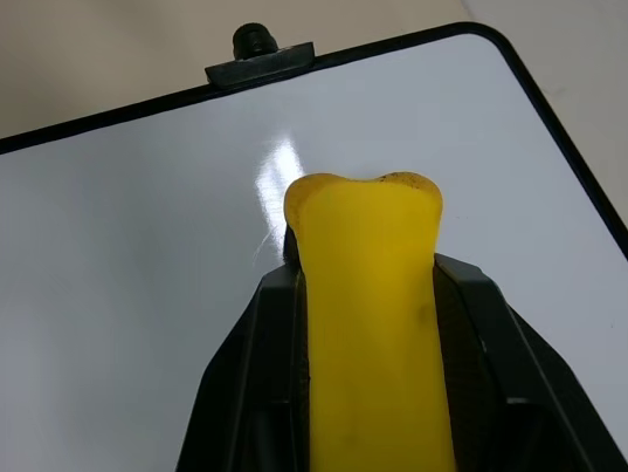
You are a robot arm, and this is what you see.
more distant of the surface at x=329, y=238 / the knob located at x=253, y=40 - the knob located at x=253, y=40
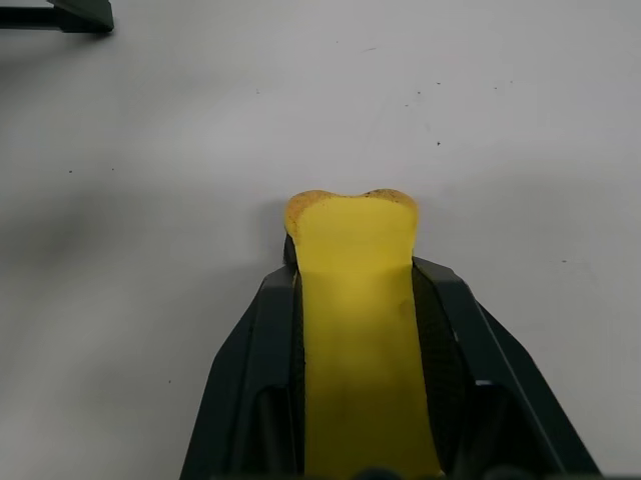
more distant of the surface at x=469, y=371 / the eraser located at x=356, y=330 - the eraser located at x=356, y=330
